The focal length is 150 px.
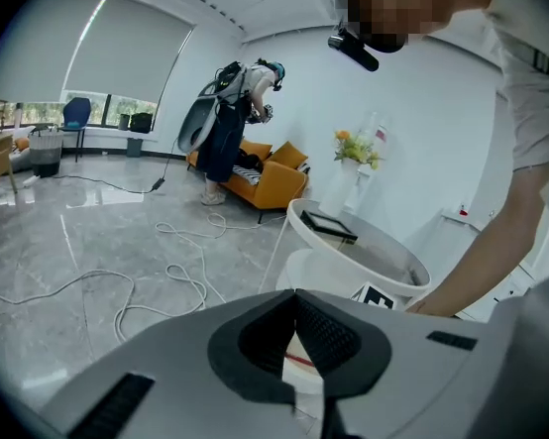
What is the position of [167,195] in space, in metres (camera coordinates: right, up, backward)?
(-0.971, 0.206, -1.225)

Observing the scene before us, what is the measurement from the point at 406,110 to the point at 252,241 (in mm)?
1832

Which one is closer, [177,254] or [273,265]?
[273,265]

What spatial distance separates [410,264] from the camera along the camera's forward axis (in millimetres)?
406

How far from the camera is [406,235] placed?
1.085m

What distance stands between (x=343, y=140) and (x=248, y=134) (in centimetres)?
204.0

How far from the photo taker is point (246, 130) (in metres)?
2.125

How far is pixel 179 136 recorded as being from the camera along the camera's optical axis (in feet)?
3.177

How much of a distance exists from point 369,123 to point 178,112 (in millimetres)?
3019

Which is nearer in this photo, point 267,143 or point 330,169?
point 330,169

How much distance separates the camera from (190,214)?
109.2 cm

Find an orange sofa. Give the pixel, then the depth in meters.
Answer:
(272, 182), 1.201 meters

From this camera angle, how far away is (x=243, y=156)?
1.467 metres

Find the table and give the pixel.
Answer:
[300,242]

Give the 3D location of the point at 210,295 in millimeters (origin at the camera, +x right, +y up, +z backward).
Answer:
(-276, -324, -587)

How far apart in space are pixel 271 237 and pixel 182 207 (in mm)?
760

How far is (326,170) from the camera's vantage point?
4.885ft

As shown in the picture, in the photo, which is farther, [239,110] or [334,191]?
[239,110]

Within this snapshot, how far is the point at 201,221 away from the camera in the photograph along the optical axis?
106.2cm
